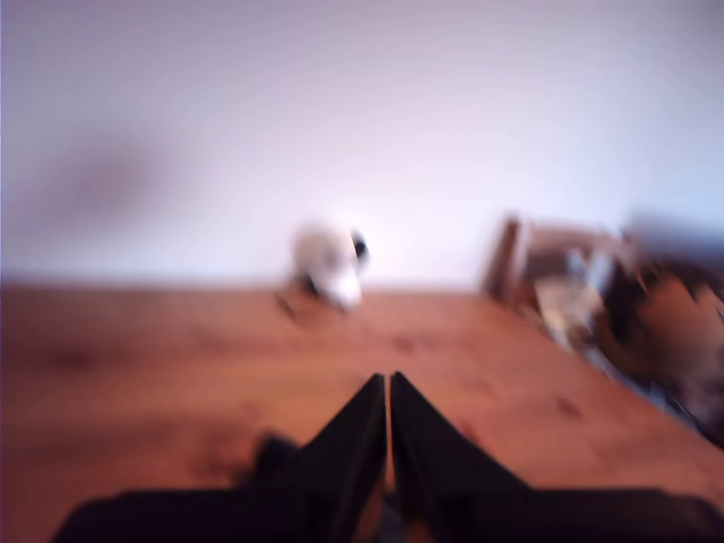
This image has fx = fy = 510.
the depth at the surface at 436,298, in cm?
I'd estimate 100.1 centimetres.

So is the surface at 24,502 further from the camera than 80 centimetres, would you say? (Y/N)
N

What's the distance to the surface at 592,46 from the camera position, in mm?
Roughly 968 millimetres.

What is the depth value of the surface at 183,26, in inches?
It's 25.9 inches away.

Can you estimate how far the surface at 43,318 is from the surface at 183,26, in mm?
About 404 millimetres apart.

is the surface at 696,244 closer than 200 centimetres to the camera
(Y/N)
Y

